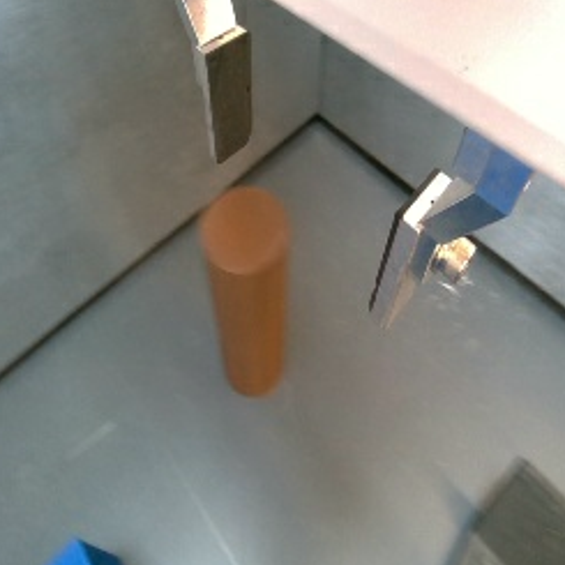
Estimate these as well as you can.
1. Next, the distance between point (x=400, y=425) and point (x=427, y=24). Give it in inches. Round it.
8 inches
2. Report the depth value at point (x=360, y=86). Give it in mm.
That's 334 millimeters.
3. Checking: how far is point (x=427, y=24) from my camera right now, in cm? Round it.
Estimated at 7 centimeters.
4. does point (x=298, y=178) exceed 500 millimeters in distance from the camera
no
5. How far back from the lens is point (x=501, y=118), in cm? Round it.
That's 6 centimeters.
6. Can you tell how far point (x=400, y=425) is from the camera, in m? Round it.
Roughly 0.23 meters from the viewpoint.
